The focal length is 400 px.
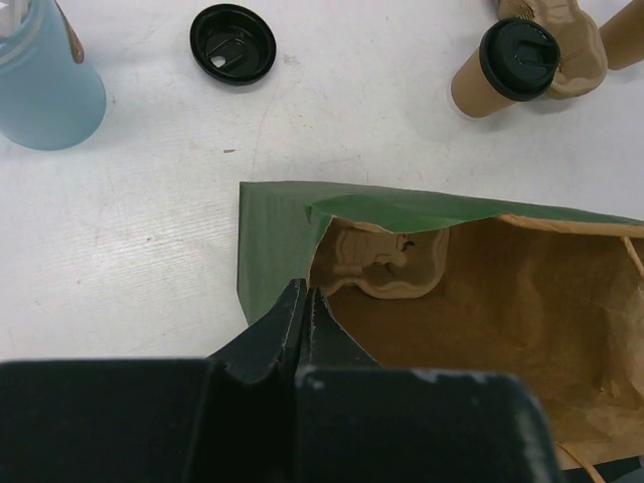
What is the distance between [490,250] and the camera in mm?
336

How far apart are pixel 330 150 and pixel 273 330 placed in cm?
37.9

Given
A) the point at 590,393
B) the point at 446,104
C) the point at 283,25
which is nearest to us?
the point at 590,393

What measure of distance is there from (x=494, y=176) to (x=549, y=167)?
89 millimetres

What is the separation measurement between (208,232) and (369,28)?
0.314 metres

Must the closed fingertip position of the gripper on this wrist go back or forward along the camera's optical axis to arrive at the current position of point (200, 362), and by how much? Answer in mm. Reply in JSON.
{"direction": "back", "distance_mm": 114}

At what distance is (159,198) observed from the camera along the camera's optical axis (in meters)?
0.402

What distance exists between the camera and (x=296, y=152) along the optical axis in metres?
0.441

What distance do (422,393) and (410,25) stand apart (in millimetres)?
554

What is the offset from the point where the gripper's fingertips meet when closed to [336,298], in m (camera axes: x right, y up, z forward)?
(0.022, -0.036, 0.254)

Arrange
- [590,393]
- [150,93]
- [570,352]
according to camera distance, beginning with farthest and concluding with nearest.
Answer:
[150,93]
[570,352]
[590,393]

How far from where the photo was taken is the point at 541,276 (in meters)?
0.289

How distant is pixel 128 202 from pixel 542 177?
0.504 m

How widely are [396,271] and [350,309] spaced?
0.210 feet

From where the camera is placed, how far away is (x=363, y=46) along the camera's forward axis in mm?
474

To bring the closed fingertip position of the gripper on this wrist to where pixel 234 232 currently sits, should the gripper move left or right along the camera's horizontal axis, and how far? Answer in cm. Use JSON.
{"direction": "left", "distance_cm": 8.4}

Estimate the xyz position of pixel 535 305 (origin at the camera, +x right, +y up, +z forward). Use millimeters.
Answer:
(162, -44, 294)

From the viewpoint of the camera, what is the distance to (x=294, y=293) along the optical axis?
5.03 inches

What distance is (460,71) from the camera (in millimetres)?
471

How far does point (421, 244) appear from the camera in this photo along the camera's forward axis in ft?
1.297

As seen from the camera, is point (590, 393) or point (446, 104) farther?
point (446, 104)

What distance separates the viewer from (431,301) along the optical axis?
1.275ft

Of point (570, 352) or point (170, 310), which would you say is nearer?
point (570, 352)

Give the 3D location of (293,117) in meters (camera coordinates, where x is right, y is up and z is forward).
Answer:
(-0.030, 0.145, 0.444)

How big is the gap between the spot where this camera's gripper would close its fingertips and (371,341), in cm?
19.5

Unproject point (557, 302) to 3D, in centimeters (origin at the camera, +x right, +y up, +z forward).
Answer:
(16.8, -4.0, 27.7)

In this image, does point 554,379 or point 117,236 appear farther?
point 117,236
